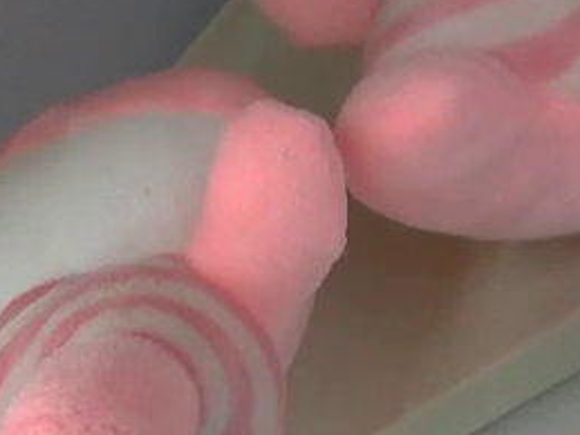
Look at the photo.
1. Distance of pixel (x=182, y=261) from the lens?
It's 0.171 meters away.
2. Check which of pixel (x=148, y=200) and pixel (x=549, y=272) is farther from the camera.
That would be pixel (x=549, y=272).
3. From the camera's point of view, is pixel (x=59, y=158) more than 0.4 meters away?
No
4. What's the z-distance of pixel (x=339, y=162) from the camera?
Depth: 0.175 meters.
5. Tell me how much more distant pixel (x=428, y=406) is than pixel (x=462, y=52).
Estimated 0.063 meters.
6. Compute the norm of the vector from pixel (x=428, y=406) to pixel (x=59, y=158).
~0.122 meters
